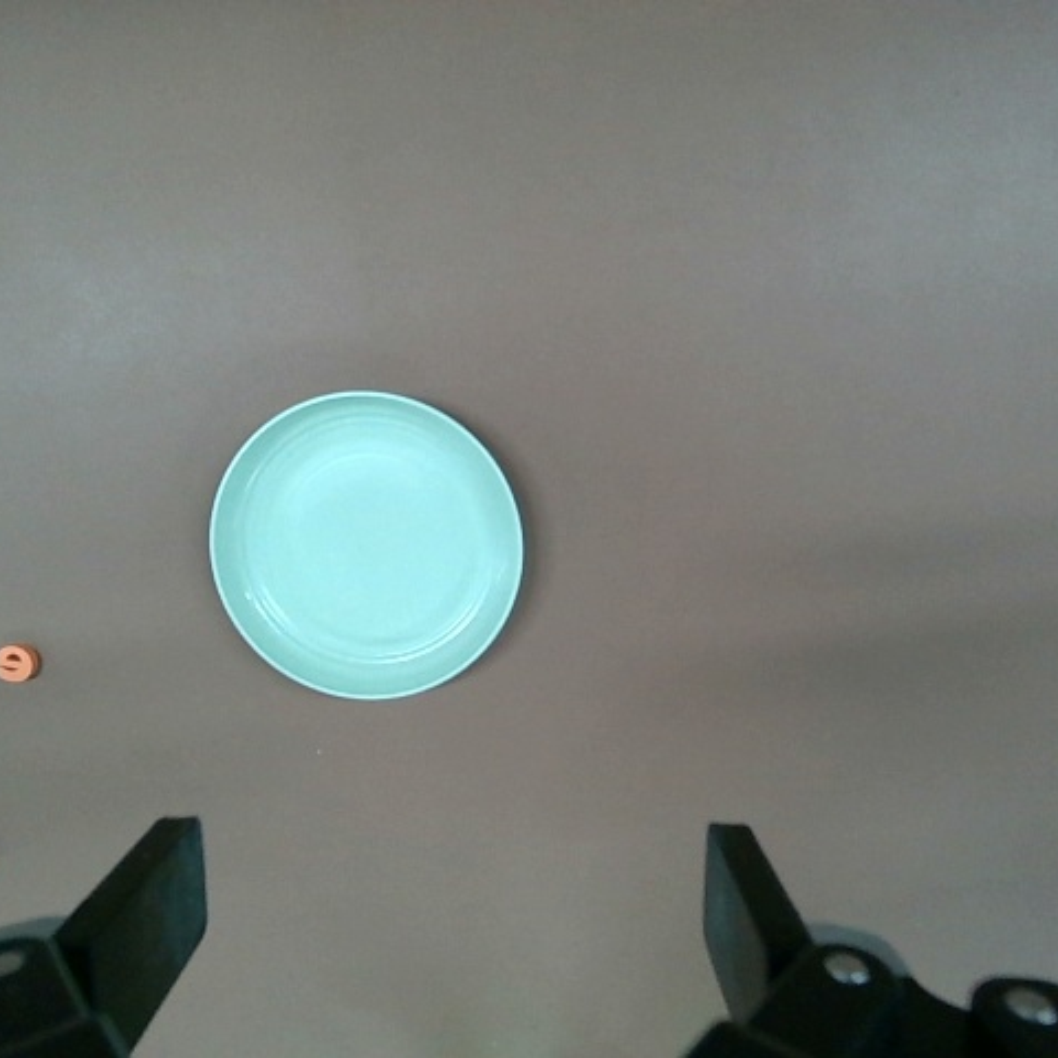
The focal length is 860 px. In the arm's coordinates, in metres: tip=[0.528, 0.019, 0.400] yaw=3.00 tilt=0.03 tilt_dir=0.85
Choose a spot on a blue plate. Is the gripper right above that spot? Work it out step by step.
Blue plate: pixel (364, 523)
Where the gripper would land: (507, 539)
Gap right in the picture ≈ -0.093 m
Gap up in the picture ≈ 0.009 m
Picture right, in the arm's axes = (cos(yaw), sin(yaw)) = (cos(3.00), sin(3.00)) = (-0.990, 0.141)
Picture up, in the arm's axes = (-sin(yaw), cos(yaw)) = (-0.141, -0.990)
Move = gap right × picture right + gap up × picture up = -0.093 × (-0.990, 0.141) + 0.009 × (-0.141, -0.990) = (0.091, -0.022) m
New position = tip + move = (0.528, 0.019) + (0.091, -0.022) = (0.619, -0.003) m
Length of the move = √(0.091² + (-0.022)²) = 0.094 m
Lined up (within 0.02 m)? 0.094 ≥ 0.02, so no
